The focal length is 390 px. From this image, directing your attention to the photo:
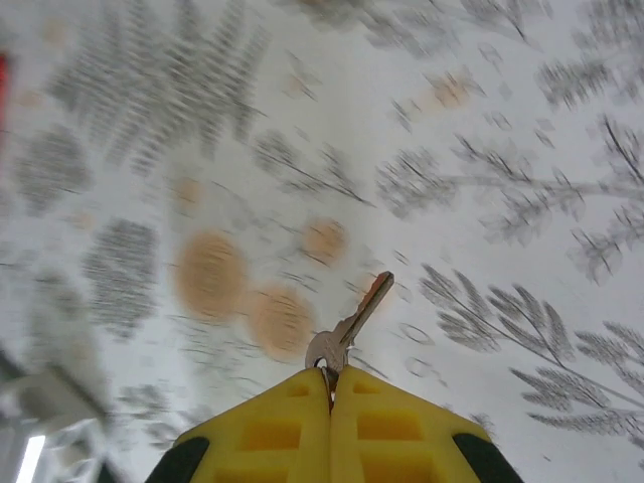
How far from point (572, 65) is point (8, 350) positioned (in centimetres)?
32.2

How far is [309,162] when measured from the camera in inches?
6.15

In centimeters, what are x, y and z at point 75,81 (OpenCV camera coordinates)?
(-14.4, -9.3, 22.4)

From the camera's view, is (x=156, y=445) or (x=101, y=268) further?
(x=101, y=268)

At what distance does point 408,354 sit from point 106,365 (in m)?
0.159

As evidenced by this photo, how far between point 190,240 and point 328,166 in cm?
7.5

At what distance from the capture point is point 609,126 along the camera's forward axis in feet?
0.374

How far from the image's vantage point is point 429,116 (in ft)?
0.448

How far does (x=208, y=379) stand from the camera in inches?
6.80

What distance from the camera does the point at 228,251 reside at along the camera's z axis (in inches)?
6.74

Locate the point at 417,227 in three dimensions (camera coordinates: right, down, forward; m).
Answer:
(0.032, -0.005, 0.137)

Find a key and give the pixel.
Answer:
[352, 320]

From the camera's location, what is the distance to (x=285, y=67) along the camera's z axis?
16.3cm

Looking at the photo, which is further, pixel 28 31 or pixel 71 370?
pixel 28 31

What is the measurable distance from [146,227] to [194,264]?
37mm

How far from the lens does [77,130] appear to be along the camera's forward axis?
22.1cm

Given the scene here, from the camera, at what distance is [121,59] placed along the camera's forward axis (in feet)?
0.683

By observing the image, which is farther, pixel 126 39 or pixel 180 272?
pixel 126 39
